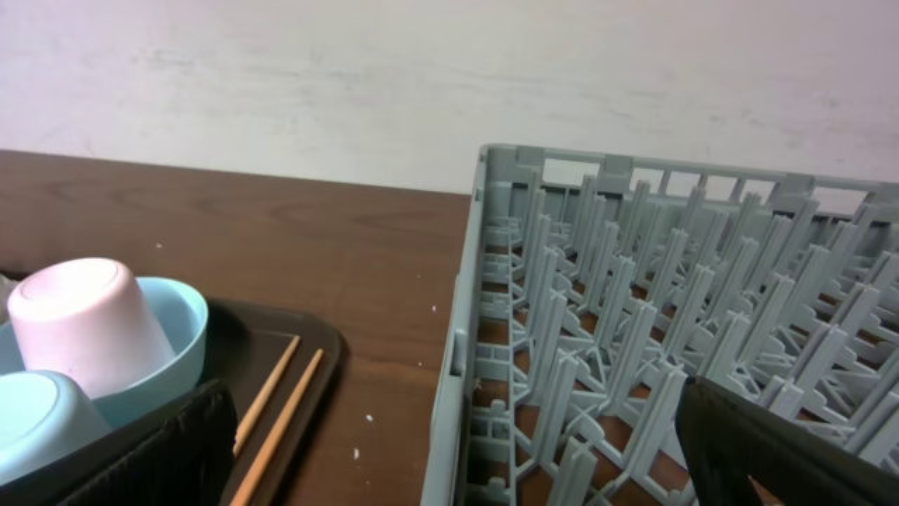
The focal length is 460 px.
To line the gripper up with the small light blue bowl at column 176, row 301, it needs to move one hundred eighty-nine millimetres left.
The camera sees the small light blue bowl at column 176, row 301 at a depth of three hundred seventeen millimetres.
